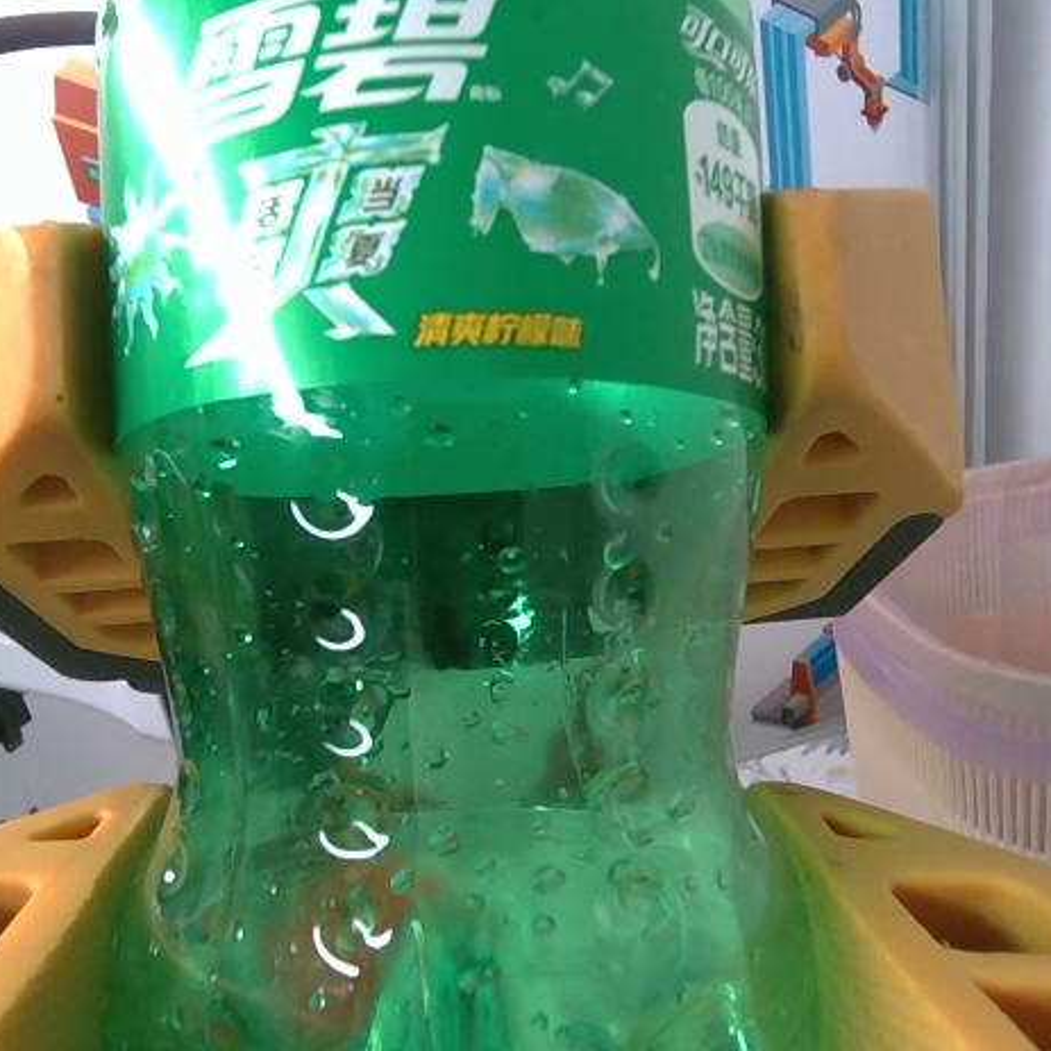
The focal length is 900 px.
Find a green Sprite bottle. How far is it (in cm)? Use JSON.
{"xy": [434, 209], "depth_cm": 5.7}
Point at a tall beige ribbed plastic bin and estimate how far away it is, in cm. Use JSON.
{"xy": [972, 629], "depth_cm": 63.8}
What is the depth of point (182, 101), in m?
0.061
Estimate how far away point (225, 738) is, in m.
0.065
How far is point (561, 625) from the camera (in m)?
0.062
